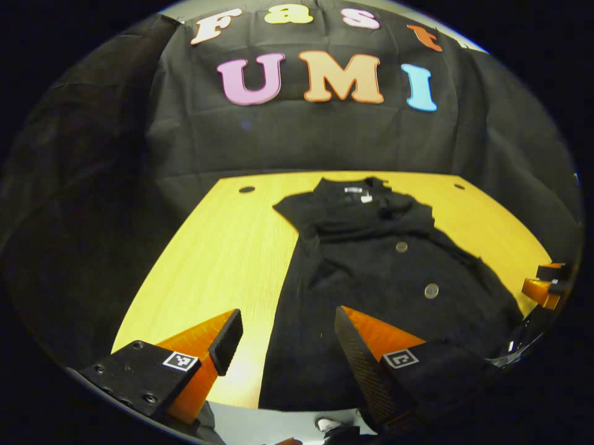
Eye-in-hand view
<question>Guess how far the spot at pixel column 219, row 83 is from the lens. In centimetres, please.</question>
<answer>57.9 centimetres.</answer>
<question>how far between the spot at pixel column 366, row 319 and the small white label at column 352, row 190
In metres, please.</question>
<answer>0.442 metres.</answer>
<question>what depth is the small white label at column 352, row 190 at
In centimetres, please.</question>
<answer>50.6 centimetres.</answer>
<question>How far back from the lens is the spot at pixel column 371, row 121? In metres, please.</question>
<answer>0.663 metres.</answer>
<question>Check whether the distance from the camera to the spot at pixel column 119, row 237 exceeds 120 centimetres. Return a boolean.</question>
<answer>False</answer>
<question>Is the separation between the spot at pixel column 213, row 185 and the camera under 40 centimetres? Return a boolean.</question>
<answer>False</answer>
